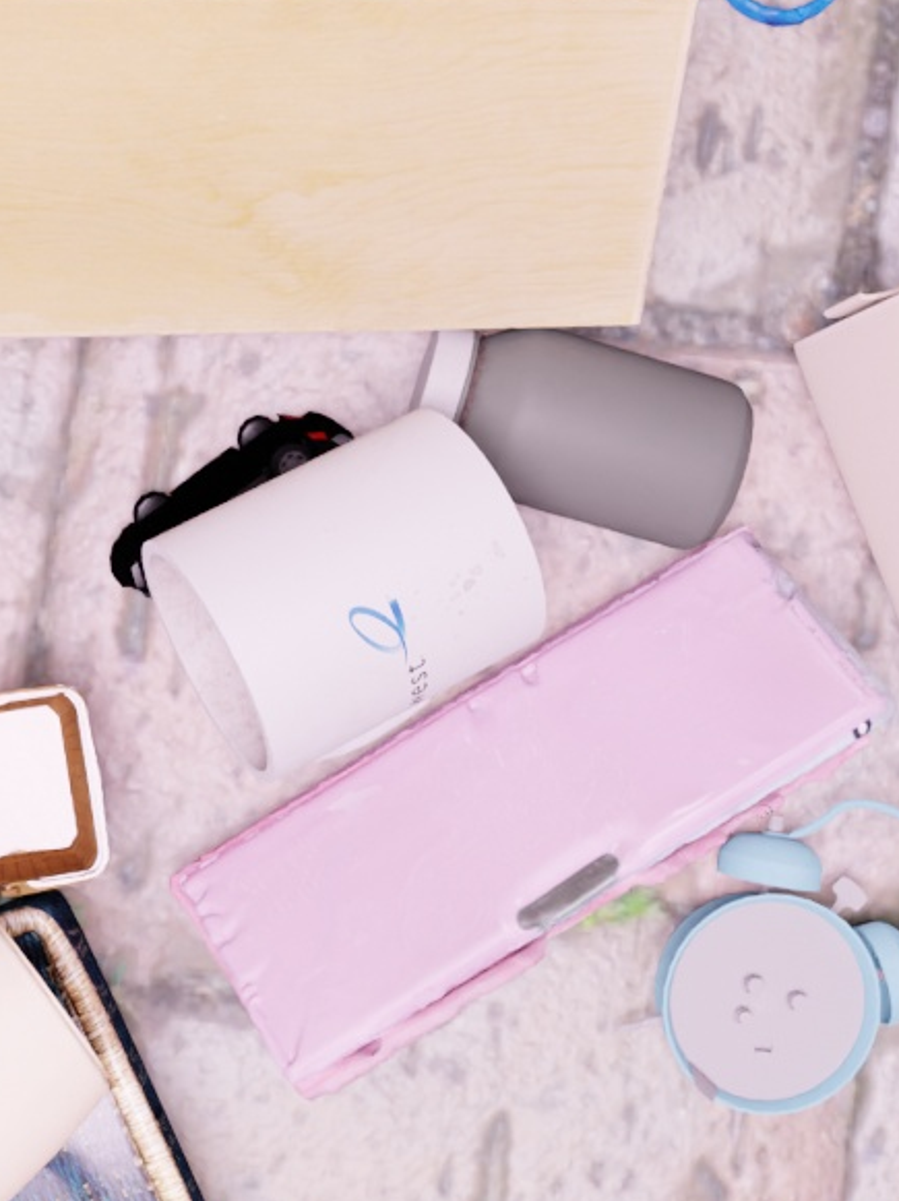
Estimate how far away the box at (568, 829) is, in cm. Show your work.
Edges: (234, 993), (820, 623)
Real span ≈ 22.7 cm
Span in pixels = √((820 − 234)² + (993 − 623)²) = 693 px
Focal length ≈ 1900 px
Distance from the camera = focal length × real span / span in pixels = 1900 × 22.7 / 693 = 62.2 cm
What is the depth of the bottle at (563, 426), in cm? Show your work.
Edges: (419, 380), (745, 474)
Real span ≈ 11.3 cm
Span in pixels = √((745 − 419)² + (474 − 380)²) = 339 px
Distance from the camera = focal length × real span / span in pixels = 1900 × 11.3 / 339 = 63.3 cm
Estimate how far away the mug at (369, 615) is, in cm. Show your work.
Edges: (188, 679), (519, 511)
Real span ≈ 11.9 cm
Span in pixels = √((519 − 188)² + (679 − 511)²) = 371 px
Distance from the camera = focal length × real span / span in pixels = 1900 × 11.9 / 371 = 60.9 cm
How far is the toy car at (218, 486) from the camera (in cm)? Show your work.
Edges: (112, 573), (323, 413)
Real span ≈ 8.9 cm
Span in pixels = √((323 − 112)² + (573 − 413)²) = 265 px
Distance from the camera = focal length × real span / span in pixels = 1900 × 8.9 / 265 = 63.8 cm
